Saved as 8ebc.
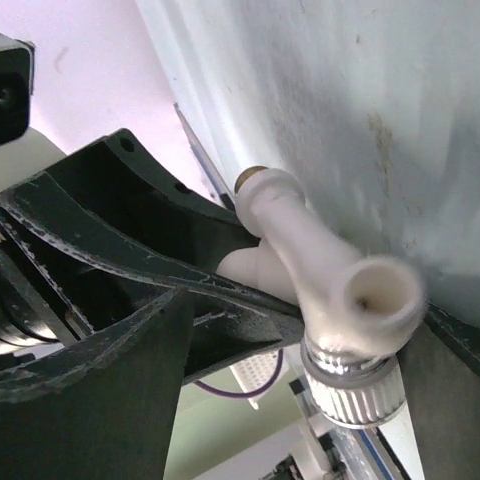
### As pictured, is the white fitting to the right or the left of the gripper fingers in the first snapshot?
right

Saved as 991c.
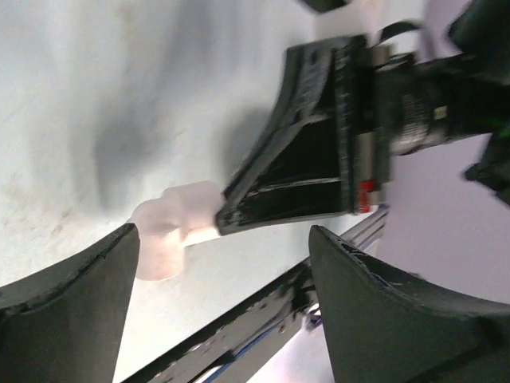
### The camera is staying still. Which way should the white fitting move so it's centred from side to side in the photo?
right

